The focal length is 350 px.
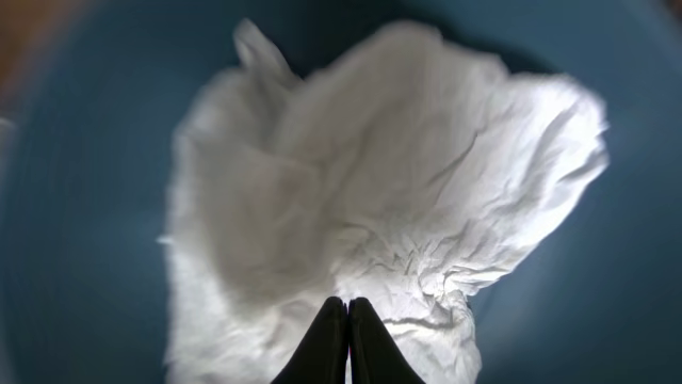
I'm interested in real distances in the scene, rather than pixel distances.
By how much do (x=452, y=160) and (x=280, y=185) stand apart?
5.9 centimetres

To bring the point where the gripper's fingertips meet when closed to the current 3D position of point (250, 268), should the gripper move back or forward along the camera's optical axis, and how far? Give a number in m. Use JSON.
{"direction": "forward", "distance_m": 0.023}

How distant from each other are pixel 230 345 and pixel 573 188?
0.424ft

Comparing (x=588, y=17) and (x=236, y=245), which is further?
(x=236, y=245)

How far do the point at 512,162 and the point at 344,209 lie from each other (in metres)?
0.06

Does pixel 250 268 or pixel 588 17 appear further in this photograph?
pixel 250 268

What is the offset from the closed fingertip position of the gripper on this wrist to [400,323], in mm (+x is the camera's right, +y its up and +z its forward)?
(22, -14, 31)

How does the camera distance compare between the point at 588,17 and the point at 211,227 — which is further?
the point at 211,227

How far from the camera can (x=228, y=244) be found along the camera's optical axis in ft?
0.39

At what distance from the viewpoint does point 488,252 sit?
0.402 feet

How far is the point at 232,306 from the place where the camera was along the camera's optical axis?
11.9 cm

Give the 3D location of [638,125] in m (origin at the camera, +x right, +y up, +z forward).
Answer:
(0.085, 0.019, 0.098)

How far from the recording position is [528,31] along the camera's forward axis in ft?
0.33

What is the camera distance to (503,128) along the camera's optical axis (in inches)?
4.53

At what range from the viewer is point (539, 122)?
11.1 cm

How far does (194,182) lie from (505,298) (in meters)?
0.12

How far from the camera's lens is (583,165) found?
0.11 metres

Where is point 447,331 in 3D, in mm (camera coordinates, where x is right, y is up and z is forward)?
(38, -50, 125)

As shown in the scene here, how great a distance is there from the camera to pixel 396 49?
0.11 metres

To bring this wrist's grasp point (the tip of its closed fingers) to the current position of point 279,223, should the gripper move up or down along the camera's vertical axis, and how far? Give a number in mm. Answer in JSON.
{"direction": "up", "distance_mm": 23}

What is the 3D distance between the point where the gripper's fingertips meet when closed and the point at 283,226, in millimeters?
38

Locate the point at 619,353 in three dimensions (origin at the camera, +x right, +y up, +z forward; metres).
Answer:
(0.087, -0.051, 0.108)

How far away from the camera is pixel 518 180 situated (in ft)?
0.39

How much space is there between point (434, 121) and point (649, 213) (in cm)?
7.1

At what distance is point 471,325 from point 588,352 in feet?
0.12
